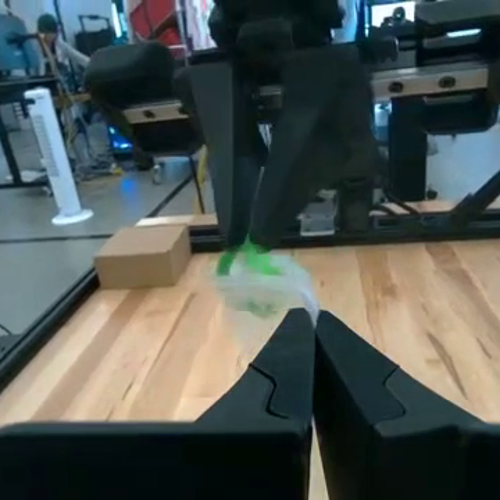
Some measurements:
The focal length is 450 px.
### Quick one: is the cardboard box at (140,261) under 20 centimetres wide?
yes

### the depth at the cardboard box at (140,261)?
It's roughly 59.8 centimetres from the lens.

